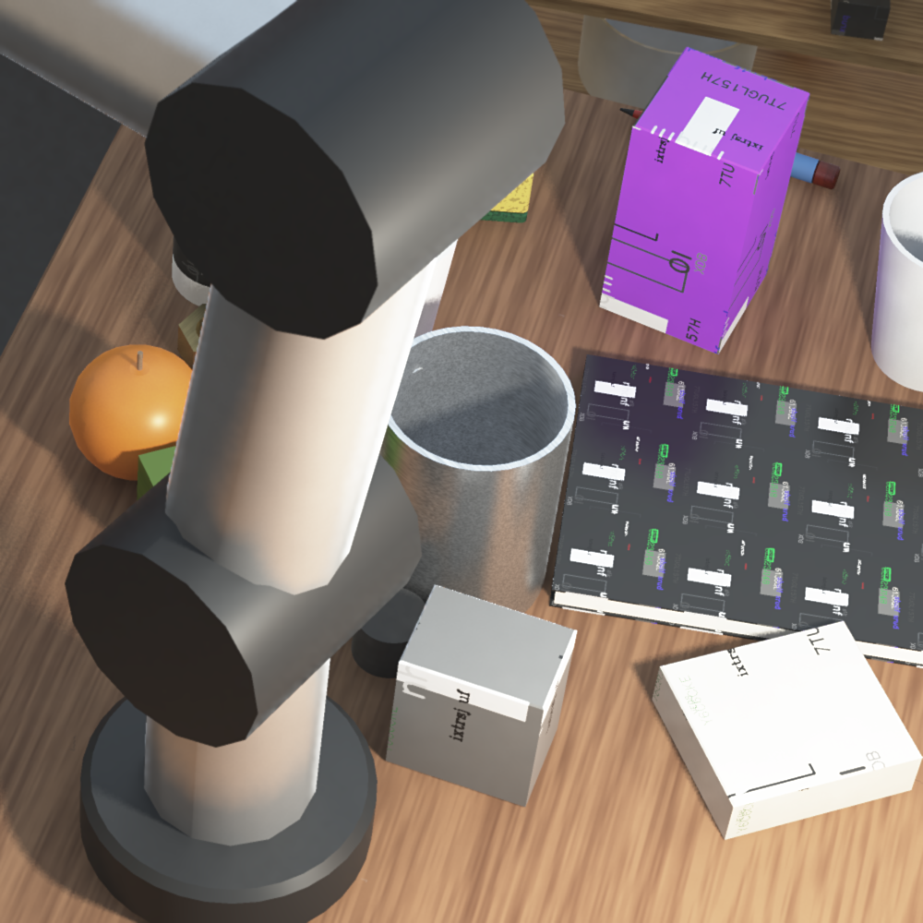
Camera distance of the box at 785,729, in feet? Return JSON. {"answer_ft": 4.4}
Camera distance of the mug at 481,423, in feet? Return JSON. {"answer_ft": 4.6}
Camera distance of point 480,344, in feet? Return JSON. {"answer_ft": 4.5}
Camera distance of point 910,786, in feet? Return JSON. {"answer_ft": 4.5}
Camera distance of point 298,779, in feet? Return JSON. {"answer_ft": 4.1}
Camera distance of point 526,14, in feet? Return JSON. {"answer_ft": 3.3}
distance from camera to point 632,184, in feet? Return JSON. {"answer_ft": 4.9}
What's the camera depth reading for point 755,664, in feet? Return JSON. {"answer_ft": 4.5}
